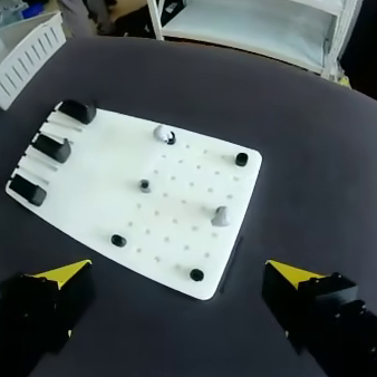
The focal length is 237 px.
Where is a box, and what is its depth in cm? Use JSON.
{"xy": [9, 57], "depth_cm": 29.3}
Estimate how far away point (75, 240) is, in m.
0.23
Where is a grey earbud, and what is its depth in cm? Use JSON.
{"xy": [221, 215], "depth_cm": 21.1}
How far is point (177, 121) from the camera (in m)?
0.28
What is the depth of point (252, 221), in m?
0.22
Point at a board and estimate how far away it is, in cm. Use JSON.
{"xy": [177, 224], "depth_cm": 22.1}
